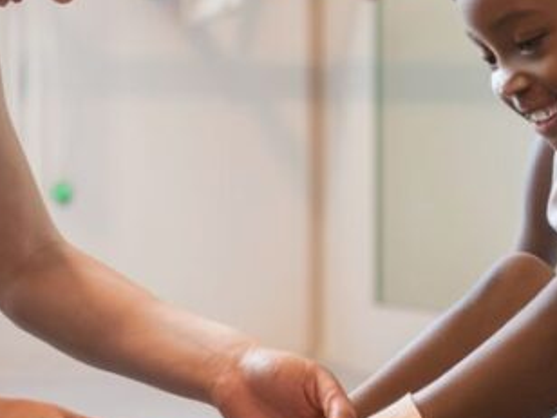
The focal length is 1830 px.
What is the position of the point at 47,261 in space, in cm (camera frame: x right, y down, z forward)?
(-18, 4, 147)

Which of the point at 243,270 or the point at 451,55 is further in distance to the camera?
the point at 243,270

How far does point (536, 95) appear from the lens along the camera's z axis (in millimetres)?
1437

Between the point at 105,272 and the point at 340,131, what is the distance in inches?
87.6

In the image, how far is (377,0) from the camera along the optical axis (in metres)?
3.49

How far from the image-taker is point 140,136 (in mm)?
3617

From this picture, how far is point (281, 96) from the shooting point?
3.72m

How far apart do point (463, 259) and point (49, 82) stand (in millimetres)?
954

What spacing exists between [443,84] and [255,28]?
2.21 ft

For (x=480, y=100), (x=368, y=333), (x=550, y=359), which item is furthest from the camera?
(x=368, y=333)

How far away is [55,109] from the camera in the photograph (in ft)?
11.6

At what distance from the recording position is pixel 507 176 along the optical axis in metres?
2.83

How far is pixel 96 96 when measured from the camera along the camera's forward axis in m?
3.57

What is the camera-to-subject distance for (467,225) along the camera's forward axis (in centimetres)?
301

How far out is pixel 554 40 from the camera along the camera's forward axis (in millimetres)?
1432

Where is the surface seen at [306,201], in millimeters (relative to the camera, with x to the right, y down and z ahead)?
(58, -15, 3759)

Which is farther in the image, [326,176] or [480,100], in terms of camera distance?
[326,176]

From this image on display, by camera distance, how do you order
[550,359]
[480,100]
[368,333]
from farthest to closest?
[368,333], [480,100], [550,359]

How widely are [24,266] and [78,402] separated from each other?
132cm

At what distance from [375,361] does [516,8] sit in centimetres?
208

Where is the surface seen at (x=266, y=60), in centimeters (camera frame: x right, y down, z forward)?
(-2, -30, 371)

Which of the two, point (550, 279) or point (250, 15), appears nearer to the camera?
point (550, 279)

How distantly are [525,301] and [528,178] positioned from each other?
0.20 m
